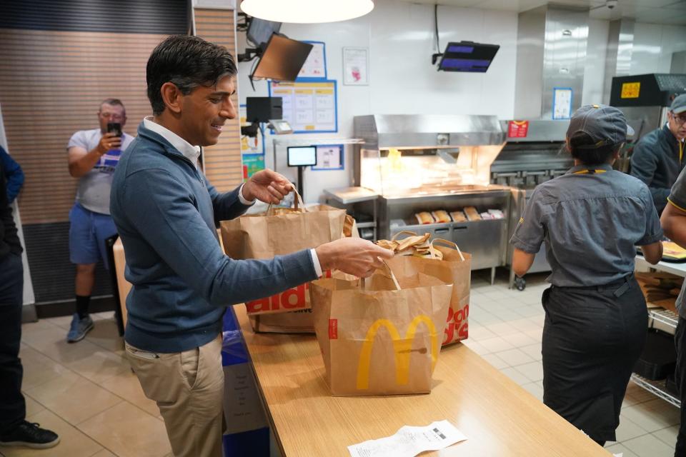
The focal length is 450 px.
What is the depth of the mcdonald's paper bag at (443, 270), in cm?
143.5
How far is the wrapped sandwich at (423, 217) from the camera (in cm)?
447.7
